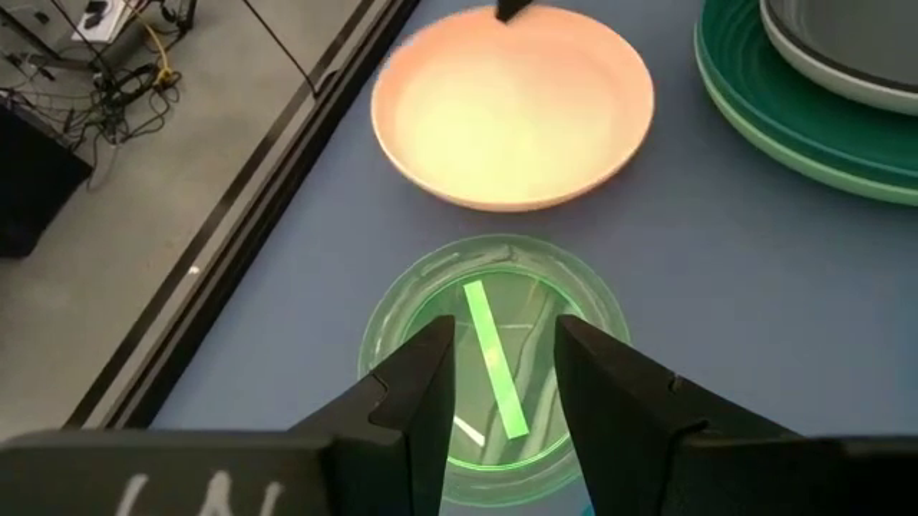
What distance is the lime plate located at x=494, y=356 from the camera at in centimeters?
27.9
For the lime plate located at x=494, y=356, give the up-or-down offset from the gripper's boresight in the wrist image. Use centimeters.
down by 9.3
